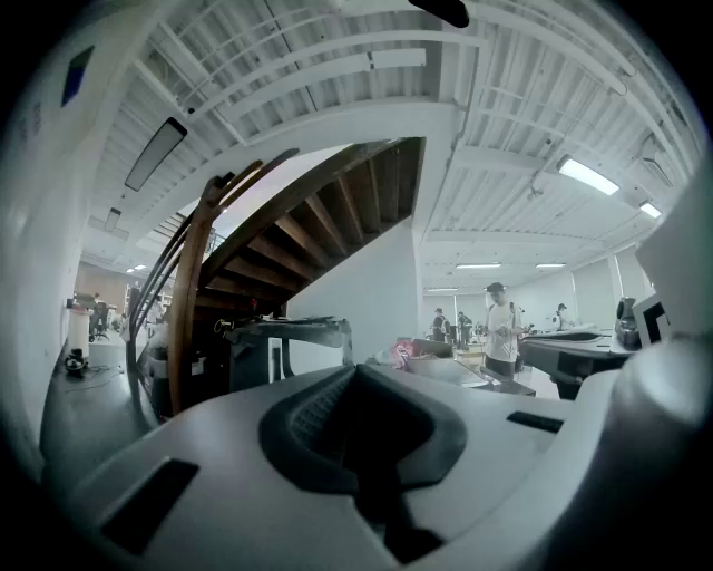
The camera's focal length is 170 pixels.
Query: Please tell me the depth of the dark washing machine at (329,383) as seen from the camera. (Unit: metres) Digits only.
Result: Not in frame
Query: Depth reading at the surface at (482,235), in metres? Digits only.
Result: 2.93
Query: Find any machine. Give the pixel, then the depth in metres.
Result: (284,336), 0.89 metres
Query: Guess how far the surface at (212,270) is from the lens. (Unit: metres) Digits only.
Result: 1.17
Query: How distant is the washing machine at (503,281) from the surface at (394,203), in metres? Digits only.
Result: No washing machine in view
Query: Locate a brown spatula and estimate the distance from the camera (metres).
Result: No brown spatula in this image
